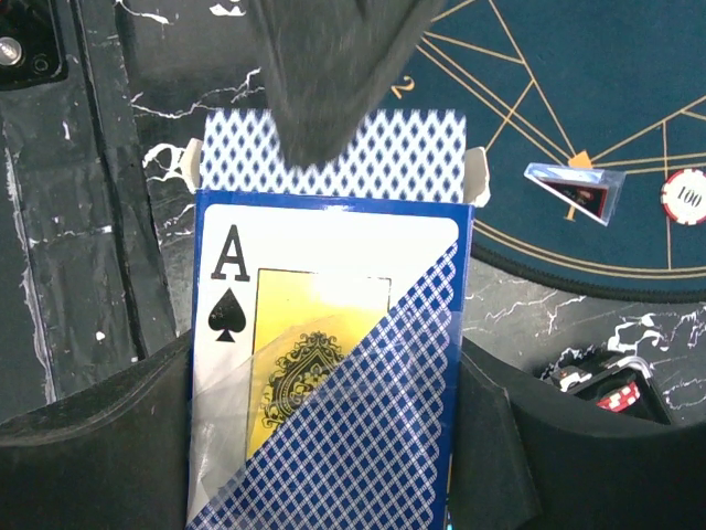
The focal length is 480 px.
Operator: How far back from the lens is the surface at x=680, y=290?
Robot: Approx. 361 mm.
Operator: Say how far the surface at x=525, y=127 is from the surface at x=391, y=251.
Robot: Approx. 287 mm.
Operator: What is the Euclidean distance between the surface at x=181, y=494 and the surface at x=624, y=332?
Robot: Approx. 349 mm.
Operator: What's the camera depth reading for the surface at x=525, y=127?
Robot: Approx. 353 mm.
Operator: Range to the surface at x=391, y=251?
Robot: Approx. 109 mm.
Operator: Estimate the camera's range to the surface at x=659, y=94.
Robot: Approx. 360 mm.
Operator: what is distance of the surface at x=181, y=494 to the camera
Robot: Approx. 107 mm.
